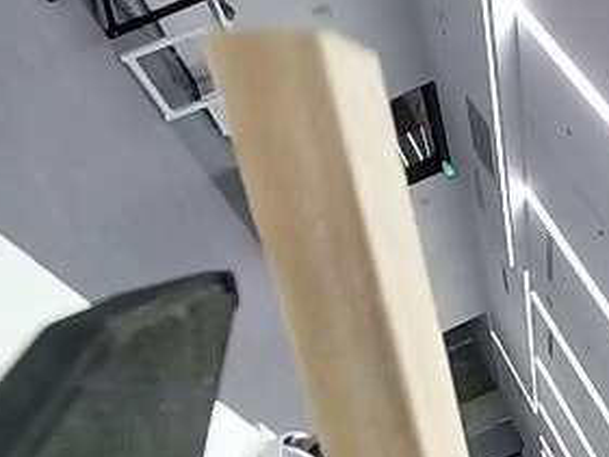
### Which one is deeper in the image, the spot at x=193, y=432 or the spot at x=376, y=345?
The spot at x=376, y=345.

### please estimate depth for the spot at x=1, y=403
2.6 in.

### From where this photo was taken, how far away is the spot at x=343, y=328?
4.5 in.

